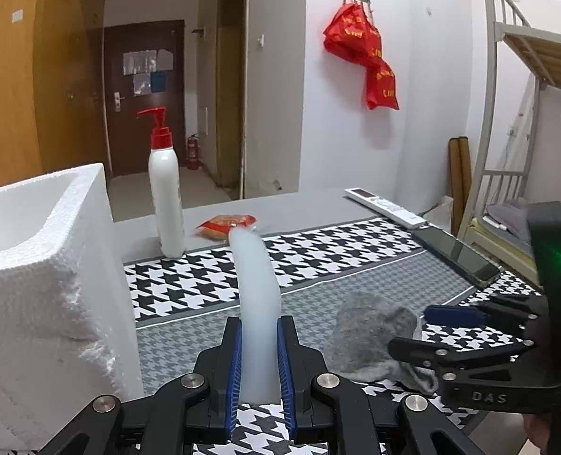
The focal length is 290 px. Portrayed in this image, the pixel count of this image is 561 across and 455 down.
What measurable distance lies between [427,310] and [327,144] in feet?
4.48

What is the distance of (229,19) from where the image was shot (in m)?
2.20

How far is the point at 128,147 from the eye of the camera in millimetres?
3303

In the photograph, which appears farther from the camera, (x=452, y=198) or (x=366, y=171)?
(x=452, y=198)

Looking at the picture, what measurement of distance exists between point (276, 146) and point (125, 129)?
2583 mm

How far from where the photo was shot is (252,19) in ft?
5.37

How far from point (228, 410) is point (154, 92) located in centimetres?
391.0

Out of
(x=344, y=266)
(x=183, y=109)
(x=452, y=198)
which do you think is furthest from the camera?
(x=183, y=109)

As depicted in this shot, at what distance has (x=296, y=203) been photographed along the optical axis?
580 mm

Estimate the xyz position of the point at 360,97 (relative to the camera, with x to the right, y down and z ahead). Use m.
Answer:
(0.445, -0.719, 1.446)

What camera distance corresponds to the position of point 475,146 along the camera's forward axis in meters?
1.96

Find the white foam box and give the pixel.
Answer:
[2,299]

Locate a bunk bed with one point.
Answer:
(539,64)

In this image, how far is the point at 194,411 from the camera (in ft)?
0.21

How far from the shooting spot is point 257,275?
0.14 m

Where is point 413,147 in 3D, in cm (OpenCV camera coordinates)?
(91.6, -55.8, 179.1)

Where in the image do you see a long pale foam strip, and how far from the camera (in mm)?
(256, 294), 127 mm

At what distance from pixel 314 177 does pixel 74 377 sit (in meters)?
1.50

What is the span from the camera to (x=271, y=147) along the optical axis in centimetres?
174.5

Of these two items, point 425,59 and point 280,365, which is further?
point 425,59
